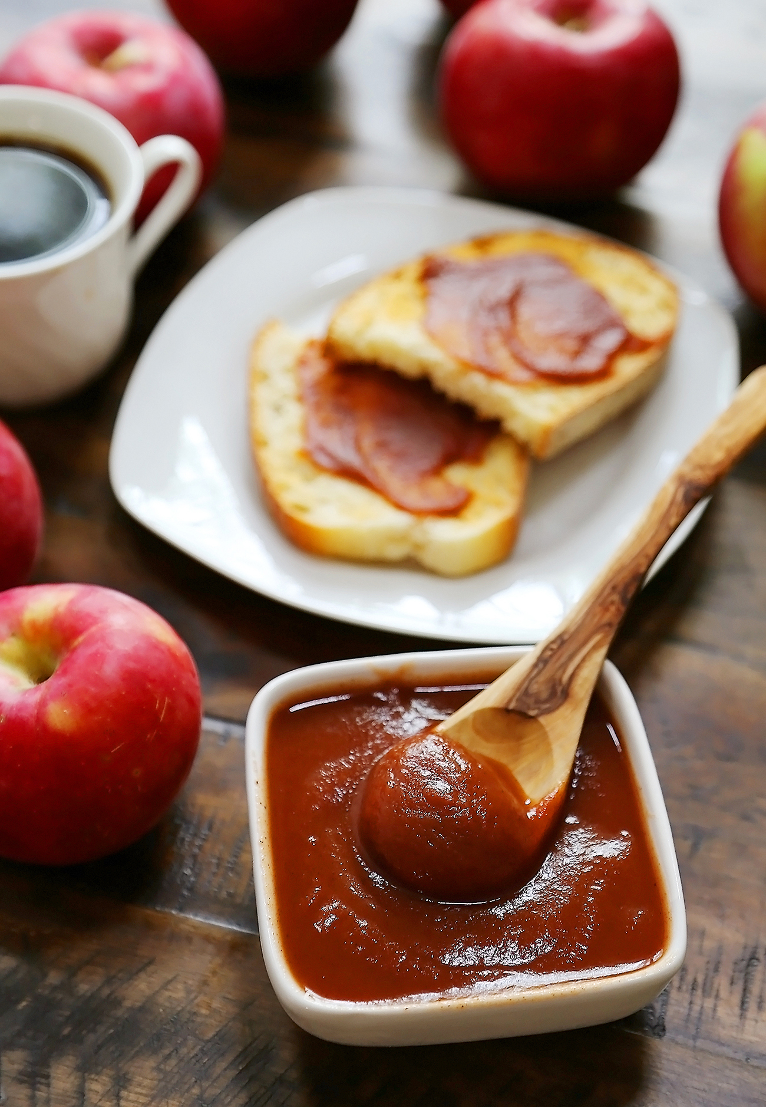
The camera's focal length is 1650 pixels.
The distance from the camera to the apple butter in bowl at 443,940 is 0.37 m.
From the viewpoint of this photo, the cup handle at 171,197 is 0.51 m away.
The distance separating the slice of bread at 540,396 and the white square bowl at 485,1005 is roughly 0.19 m.
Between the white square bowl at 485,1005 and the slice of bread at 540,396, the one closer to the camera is the white square bowl.
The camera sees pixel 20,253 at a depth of 0.46 m.
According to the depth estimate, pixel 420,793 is 0.38 m from the camera.
